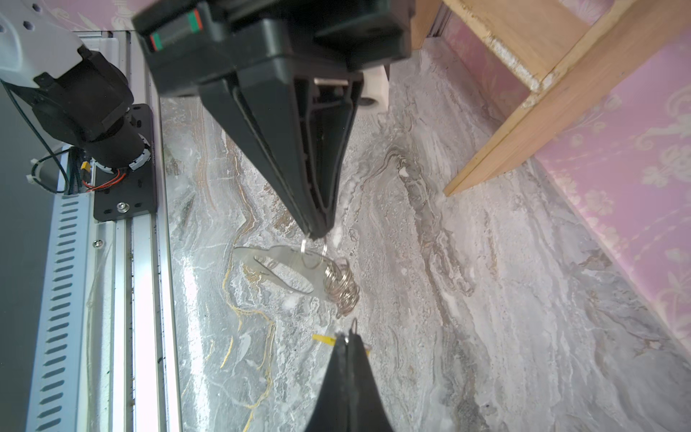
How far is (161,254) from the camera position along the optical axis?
327 millimetres

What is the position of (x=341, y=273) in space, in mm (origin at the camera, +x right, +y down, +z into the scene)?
(-8, 86, 355)

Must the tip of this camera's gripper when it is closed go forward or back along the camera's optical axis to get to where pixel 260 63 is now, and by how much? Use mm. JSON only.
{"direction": "back", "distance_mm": 18}

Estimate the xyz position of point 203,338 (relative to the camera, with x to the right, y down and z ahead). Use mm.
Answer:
(-175, 145, 293)

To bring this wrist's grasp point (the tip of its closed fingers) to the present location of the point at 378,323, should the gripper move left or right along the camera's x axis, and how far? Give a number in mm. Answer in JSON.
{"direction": "right", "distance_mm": 43}

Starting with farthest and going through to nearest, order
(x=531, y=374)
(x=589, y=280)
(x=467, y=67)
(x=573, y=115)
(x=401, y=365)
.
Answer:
(x=467, y=67), (x=589, y=280), (x=573, y=115), (x=531, y=374), (x=401, y=365)

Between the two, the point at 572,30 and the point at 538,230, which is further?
the point at 538,230

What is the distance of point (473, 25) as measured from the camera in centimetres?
30.5

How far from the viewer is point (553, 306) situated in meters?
0.389

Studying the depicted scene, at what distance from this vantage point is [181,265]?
1.064 feet

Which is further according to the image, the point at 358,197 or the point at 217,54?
the point at 358,197

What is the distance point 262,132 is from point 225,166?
0.353 meters

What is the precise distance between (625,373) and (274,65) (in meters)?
0.588

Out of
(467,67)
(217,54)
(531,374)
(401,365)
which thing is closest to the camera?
(217,54)

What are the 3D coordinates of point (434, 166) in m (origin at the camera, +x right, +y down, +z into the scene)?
(0.172, -0.081, 0.478)

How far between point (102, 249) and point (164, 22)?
0.356 m

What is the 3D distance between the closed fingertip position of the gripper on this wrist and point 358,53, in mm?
115

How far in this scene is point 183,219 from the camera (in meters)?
0.351

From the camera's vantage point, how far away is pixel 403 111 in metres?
0.533

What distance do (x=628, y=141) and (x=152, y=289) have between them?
772 millimetres

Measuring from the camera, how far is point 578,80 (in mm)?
268

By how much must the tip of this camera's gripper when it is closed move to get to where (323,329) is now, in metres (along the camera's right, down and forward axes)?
(-0.031, 0.096, 0.224)

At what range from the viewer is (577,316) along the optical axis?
389 millimetres

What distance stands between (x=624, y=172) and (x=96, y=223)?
84.5 cm

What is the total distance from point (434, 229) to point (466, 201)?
96mm

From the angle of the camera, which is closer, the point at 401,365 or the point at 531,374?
the point at 401,365

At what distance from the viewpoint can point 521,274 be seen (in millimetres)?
405
